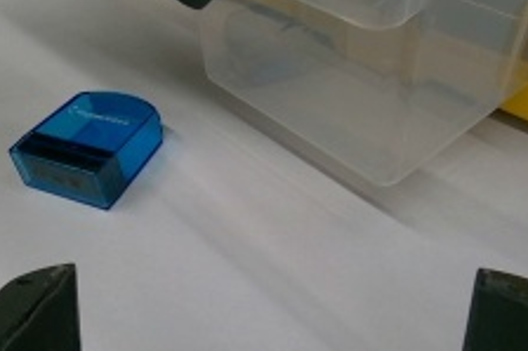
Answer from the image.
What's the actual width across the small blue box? 6.1 cm.
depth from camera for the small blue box 22.6 cm.
